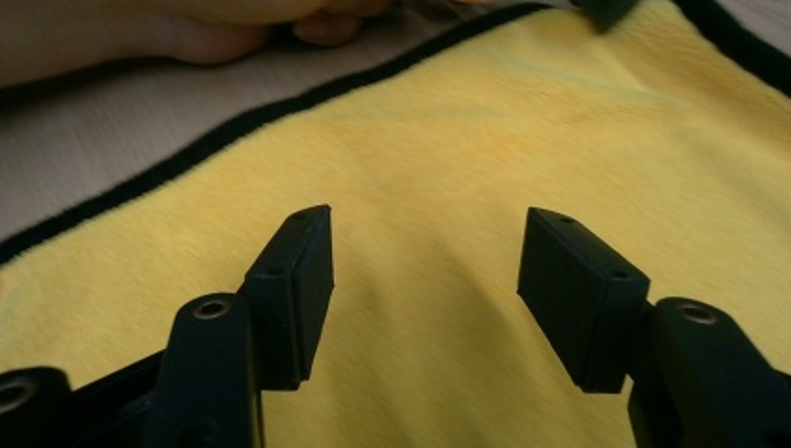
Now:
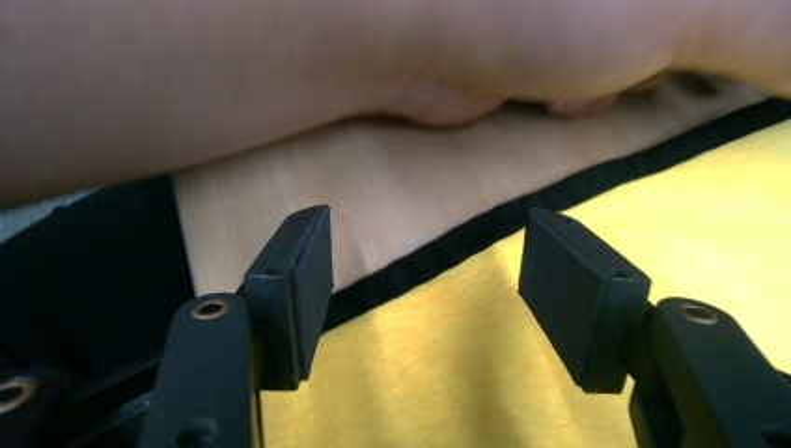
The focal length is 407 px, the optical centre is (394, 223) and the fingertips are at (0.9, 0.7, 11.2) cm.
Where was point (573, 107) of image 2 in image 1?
[312, 30]
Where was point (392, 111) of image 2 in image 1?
[149, 50]
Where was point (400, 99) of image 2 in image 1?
[146, 36]
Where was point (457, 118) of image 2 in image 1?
[219, 54]
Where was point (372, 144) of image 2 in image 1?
[156, 89]
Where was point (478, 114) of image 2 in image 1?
[239, 50]
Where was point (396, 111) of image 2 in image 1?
[153, 50]
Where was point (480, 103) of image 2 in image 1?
[224, 32]
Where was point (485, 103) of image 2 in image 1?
[232, 32]
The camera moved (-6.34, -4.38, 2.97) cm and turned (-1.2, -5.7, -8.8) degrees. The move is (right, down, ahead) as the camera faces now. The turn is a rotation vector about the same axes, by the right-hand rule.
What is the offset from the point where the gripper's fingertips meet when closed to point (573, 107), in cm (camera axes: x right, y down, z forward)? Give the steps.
Match in image 1: (312, 30)
Lens distortion: small
Without the rotation = (312, 30) rotated by (1.2, 5.7, 8.8) degrees = (384, 15)
Shift in x = 384 - 573 = -189 px
Pixels from centre = 384 - 394 = -10 px
Depth = (focal length · move right - pixels from centre · move ahead) / shift = (407 · (-6.34) - (-10) · 2.97) / (-189) = (-2580.38 - (-29.7)) / (-189) = -2550.68 / (-189) = 13.5 cm
Right of the camera = (x - centre x) · depth / focal length = (573 - 394) · 13.5 / 407 = 5.9 cm
Down from the camera = (y - centre y) · depth / focal length = (107 - 223) · 13.5 / 407 = -3.8 cm
Offset = (right, down, depth) - fingertips = (5.9, -3.8, 13.5) - (0.9, 0.7, 11.2) = (5.0, -4.5, 2.3) cm
Between the fingers? no
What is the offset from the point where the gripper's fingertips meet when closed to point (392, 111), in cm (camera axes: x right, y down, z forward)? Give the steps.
Match in image 1: (149, 50)
Lens distortion: small
Without the rotation = (149, 50) rotated by (1.2, 5.7, 8.8) degrees = (227, 18)
Shift in x = 227 - 392 = -165 px
Pixels from centre = 227 - 394 = -167 px
Depth = (focal length · move right - pixels from centre · move ahead) / shift = (407 · (-6.34) - (-167) · 2.97) / (-165) = (-2580.38 - (-495.99)) / (-165) = -2084.39 / (-165) = 12.6 cm
Right of the camera = (x - centre x) · depth / focal length = (392 - 394) · 12.6 / 407 = -0.1 cm
Down from the camera = (y - centre y) · depth / focal length = (111 - 223) · 12.6 / 407 = -3.5 cm
Offset = (right, down, depth) - fingertips = (-0.1, -3.5, 12.6) - (0.9, 0.7, 11.2) = (-1.0, -4.2, 1.4) cm
Between the fingers? no
